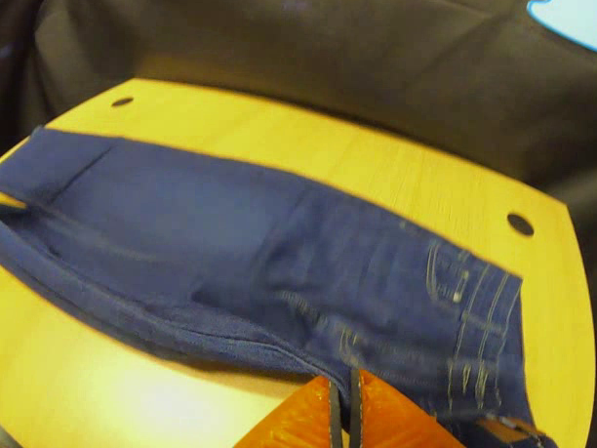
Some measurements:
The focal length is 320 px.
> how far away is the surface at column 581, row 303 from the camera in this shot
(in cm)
26.4
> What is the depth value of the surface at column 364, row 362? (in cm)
21.4
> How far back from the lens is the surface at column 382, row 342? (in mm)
229
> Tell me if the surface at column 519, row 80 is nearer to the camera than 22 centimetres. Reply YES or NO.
NO
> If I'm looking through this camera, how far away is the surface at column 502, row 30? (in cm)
26.1
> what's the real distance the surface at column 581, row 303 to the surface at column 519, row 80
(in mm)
354
